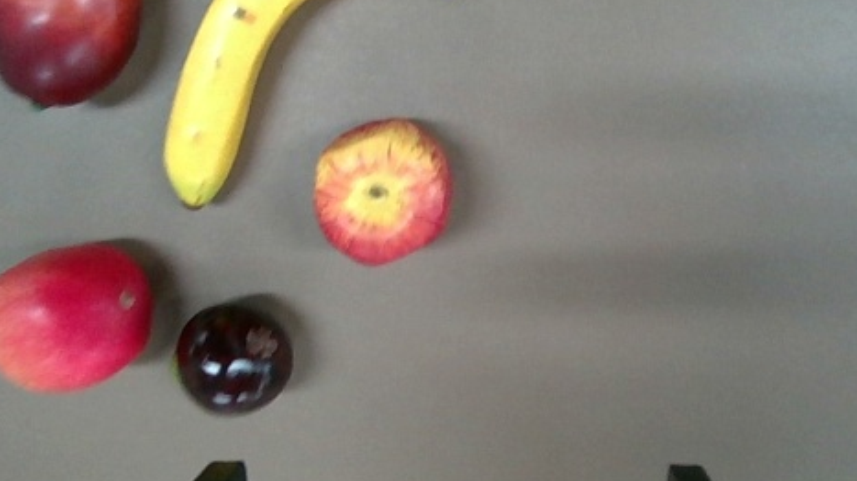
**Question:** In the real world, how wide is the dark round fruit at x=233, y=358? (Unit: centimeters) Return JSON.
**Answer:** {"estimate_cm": 6}

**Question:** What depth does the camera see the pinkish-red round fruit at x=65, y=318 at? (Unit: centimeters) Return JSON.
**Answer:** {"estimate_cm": 35}

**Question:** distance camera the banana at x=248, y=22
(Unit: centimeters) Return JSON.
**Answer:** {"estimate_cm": 35}

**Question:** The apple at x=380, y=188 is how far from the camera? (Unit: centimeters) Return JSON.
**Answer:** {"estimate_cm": 34}

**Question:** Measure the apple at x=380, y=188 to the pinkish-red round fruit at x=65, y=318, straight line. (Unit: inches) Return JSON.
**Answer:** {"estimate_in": 7}

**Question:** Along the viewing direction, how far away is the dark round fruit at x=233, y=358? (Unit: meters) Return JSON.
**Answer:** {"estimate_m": 0.37}

